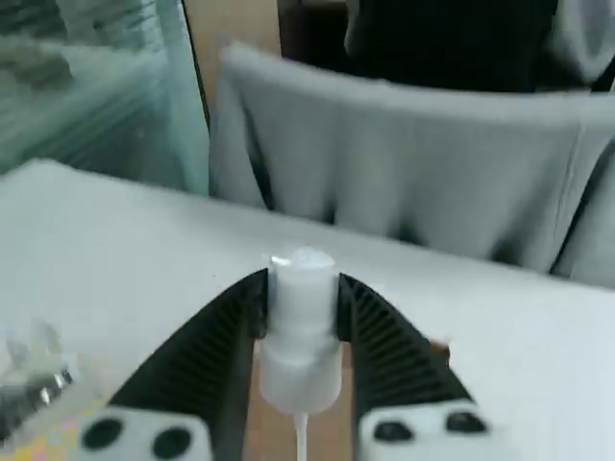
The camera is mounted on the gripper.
farther object (point (602, 149) | point (209, 247)) - Point (209, 247)
point (528, 442)–point (5, 310) distance - 0.56 m
point (507, 351) / point (499, 385) distance - 0.04 m
nearer to lens (point (528, 442) / point (5, 310)) - Point (528, 442)
